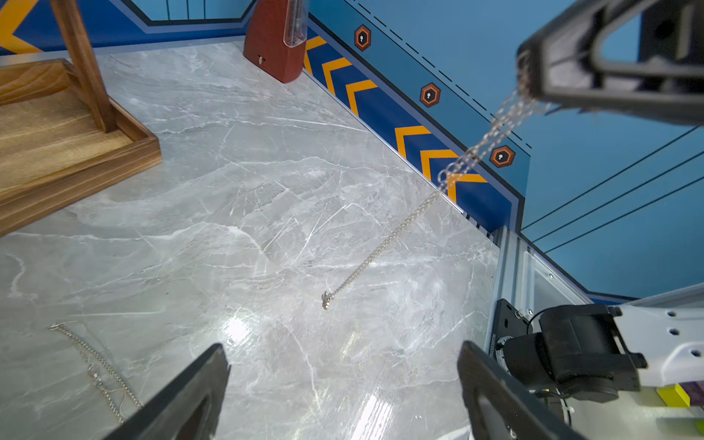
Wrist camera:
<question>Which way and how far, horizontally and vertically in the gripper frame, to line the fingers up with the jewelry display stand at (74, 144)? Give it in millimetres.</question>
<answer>The alignment correction needed for the jewelry display stand at (74, 144) in the gripper's frame is 309 mm left and 29 mm up.</answer>
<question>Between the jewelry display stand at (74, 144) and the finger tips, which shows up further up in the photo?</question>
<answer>In the photo, the jewelry display stand at (74, 144) appears further up.</answer>
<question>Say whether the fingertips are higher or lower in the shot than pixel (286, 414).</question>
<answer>The fingertips are higher in the shot.</answer>
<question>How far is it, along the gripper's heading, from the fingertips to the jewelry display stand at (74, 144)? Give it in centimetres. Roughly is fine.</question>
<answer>The fingertips would draw level with the jewelry display stand at (74, 144) after a forward move of 22 cm.</answer>
